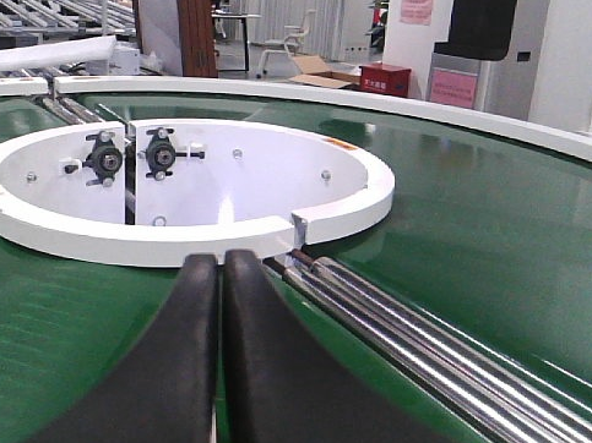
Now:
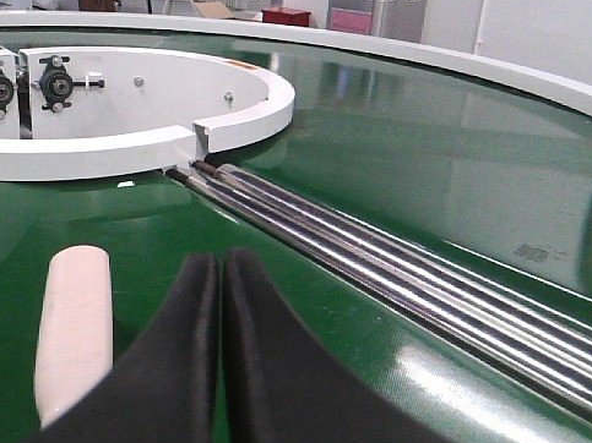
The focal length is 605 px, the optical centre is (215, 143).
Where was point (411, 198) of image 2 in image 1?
[518, 310]
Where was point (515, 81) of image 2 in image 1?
out of view
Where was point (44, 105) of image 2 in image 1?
[148, 173]
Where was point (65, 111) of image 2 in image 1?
[167, 180]
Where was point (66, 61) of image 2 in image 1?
[171, 133]
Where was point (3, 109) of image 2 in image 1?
[111, 177]
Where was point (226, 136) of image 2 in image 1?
[324, 228]
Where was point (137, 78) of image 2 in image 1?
[236, 151]
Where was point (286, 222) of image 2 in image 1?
[384, 330]
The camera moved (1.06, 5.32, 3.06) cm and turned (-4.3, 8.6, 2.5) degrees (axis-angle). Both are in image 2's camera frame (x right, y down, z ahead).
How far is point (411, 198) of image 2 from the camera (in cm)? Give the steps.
In image 1: (518, 310)
Lens distortion: small
Corrected for the turn = (518, 310) rotated by (4.3, -8.6, -2.5) degrees = (413, 243)
Disparity in y = 243 - 198 = 45 px
Pixels from centre = 243 - 143 = 100 px
Depth = (focal length * move down - pixels from centre * move ahead) / disparity = (605 * 5.32 - 100 * 3.06) / 45 = (3218.6 - 306) / 45 = 2912.6 / 45 = 64.7 cm
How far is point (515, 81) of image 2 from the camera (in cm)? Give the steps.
In image 1: out of view, so can't triangulate
Estimated depth: about 118.0 cm
